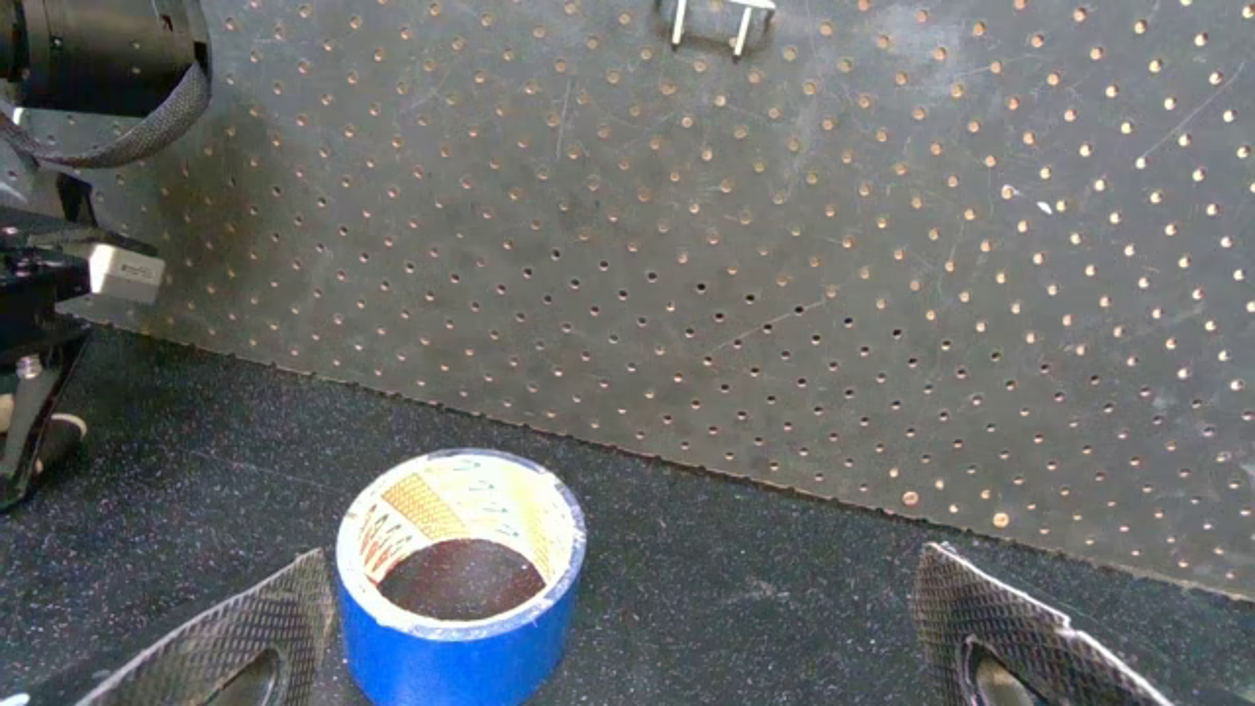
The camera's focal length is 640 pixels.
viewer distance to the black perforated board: 31.3 cm
